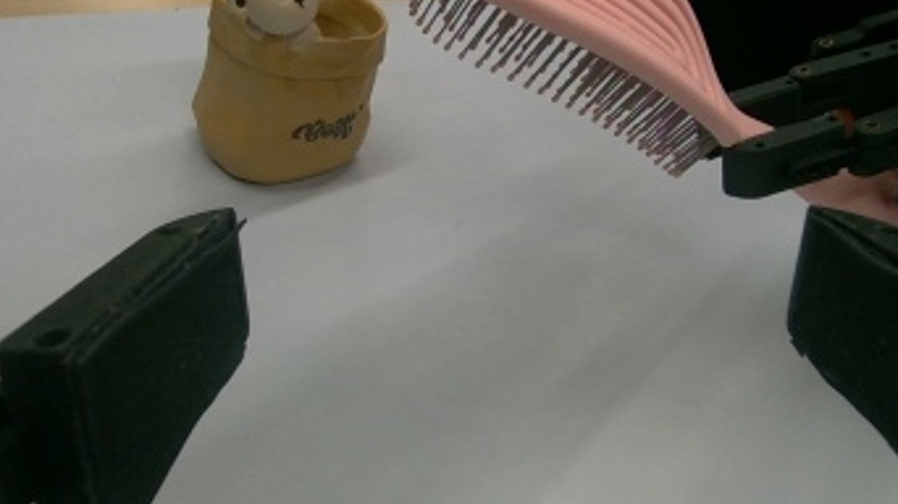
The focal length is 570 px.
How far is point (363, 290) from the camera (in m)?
0.243
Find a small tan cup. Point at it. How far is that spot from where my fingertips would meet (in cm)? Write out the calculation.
Where the fingertips would meet: pixel (506, 232), depth ≈ 11.4 cm
Small tan cup: pixel (284, 80), depth ≈ 24.0 cm
Ahead = object depth - fingertip depth = 24.0 - 11.4 = 12.6 cm
Right of the fingertips ≈ -8.2 cm
Down from the fingertips ≈ -5.6 cm
Straight-line distance = √(ahead² + right² + down²) = √(12.6² + (-8.2)² + (-5.6)²) = 16.0 cm
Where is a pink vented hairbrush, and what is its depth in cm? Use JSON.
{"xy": [584, 24], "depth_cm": 15.8}
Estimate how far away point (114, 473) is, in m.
0.060
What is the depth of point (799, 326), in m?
0.084
